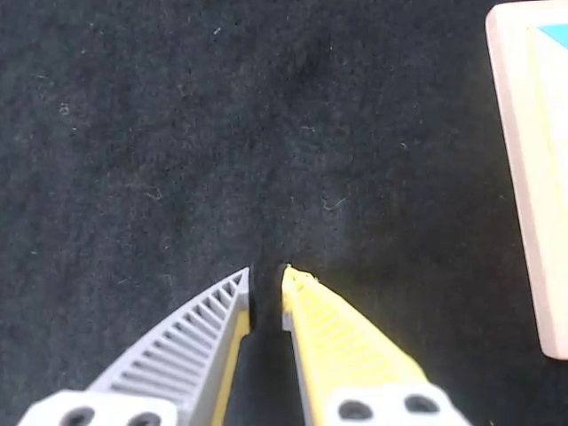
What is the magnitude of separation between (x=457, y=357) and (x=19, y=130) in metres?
0.175

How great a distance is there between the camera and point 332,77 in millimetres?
149

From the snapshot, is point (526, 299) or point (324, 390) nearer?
point (324, 390)

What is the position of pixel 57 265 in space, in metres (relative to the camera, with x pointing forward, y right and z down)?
(0.145, -0.077, 0.021)

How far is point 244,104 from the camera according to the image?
0.149 m

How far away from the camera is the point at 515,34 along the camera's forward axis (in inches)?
5.67

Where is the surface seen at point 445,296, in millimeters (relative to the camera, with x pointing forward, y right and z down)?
(136, 58, 30)

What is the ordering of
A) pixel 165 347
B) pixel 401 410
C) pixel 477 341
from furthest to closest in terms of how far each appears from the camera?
pixel 477 341 → pixel 165 347 → pixel 401 410

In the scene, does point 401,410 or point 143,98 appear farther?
point 143,98

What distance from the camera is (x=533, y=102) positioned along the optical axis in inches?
5.53

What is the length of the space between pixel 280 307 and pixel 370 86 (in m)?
0.085

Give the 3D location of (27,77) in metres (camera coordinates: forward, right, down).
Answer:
(0.155, -0.095, -0.050)

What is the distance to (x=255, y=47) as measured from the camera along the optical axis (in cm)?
15.2

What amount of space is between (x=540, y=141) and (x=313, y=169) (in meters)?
0.078

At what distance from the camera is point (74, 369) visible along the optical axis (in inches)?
5.49

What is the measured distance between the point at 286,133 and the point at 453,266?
0.243ft

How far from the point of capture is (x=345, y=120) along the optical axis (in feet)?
0.480

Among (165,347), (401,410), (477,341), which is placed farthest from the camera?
(477,341)

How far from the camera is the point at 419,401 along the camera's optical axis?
7.4 centimetres

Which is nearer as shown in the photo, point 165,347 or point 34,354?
point 165,347

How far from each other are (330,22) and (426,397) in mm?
130

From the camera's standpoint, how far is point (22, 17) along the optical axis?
0.159 metres

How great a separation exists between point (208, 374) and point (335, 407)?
2.7 cm
